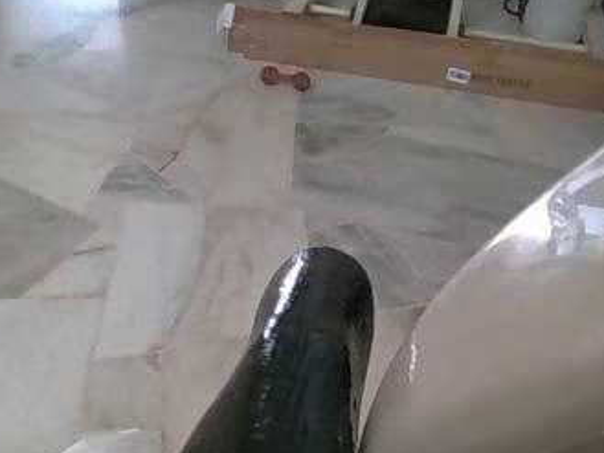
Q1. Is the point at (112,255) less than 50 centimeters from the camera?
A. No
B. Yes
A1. A

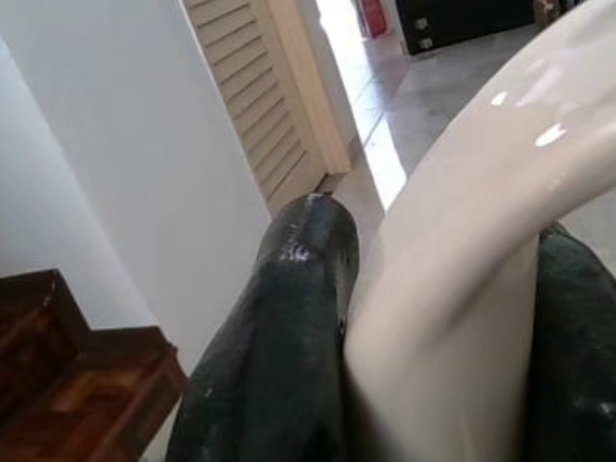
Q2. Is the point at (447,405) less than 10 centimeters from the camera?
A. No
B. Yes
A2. B

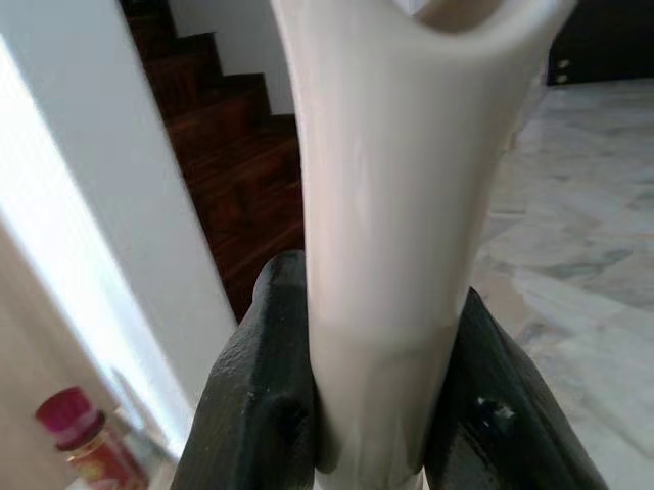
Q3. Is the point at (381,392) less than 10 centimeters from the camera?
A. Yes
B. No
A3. A

